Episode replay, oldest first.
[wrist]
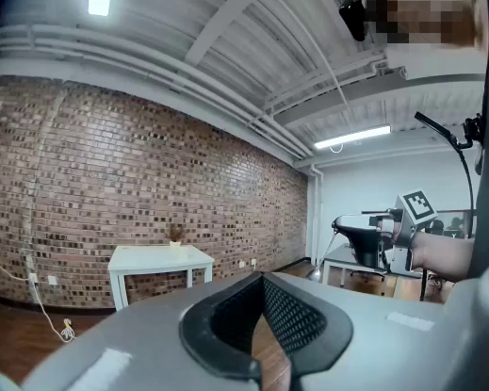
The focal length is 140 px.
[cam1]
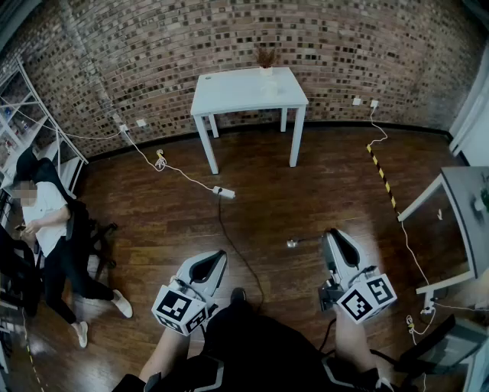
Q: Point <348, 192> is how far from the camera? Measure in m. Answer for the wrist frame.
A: 2.67
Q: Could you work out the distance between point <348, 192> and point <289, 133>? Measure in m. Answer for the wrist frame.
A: 1.88
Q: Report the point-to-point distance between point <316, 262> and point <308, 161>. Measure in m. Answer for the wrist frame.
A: 2.38
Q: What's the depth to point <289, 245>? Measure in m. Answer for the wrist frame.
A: 2.88
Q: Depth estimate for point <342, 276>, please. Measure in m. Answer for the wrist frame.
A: 1.82
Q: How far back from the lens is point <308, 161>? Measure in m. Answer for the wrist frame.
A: 2.98
